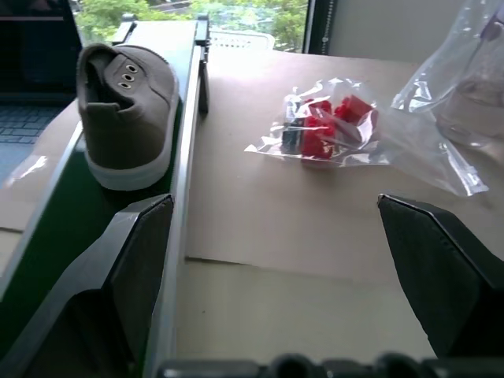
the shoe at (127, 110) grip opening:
0.061 m
